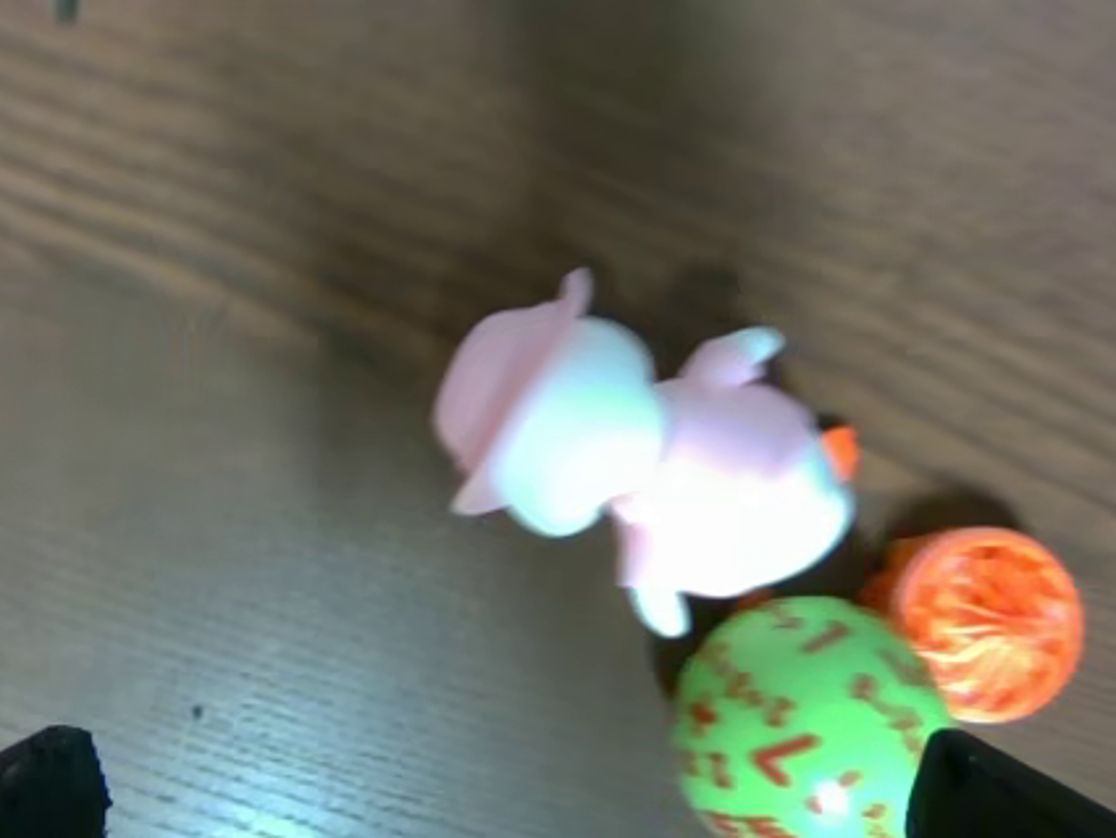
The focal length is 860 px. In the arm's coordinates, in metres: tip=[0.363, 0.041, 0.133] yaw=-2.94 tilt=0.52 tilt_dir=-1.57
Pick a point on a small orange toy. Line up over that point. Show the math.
Small orange toy: at (972, 589)
Spot straight below the gripper: (428, 622)
Offset right in the image ≈ 0.142 m
Offset up in the image ≈ 0.012 m
Image right, in the arm's axes = (cos(yaw), sin(yaw)) = (cos(-2.94), sin(-2.94)) = (-0.980, -0.200)
Image up, in the arm's axes = (-sin(yaw), cos(yaw)) = (0.200, -0.980)
Move = offset right × image right + offset up × image up = 0.142 × (-0.980, -0.200) + 0.012 × (0.200, -0.980) = (-0.137, -0.040) m
Target = tip + move = (0.363, 0.041) + (-0.137, -0.040) = (0.226, 0.001) m
Length of the move = √((-0.137)² + (-0.040)²) = 0.143 m
Lined up to begin with (within 0.02 m)? 0.143 ≥ 0.02, so no
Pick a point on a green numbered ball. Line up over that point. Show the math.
Green numbered ball: at (810, 700)
Spot straight below the gripper: (428, 622)
Offset right in the image ≈ 0.080 m
Offset up in the image ≈ -0.009 m
Image right, in the arm's axes = (cos(yaw), sin(yaw)) = (cos(-2.94), sin(-2.94)) = (-0.980, -0.200)
Image up, in the arm's axes = (-sin(yaw), cos(yaw)) = (0.200, -0.980)
Move = offset right × image right + offset up × image up = 0.080 × (-0.980, -0.200) + (-0.009) × (0.200, -0.980) = (-0.080, -0.007) m
Target = tip + move = (0.363, 0.041) + (-0.080, -0.007) = (0.283, 0.034) m
Length of the move = √((-0.080)² + (-0.007)²) = 0.080 m
Lined up to begin with (within 0.02 m)? 0.080 ≥ 0.02, so no
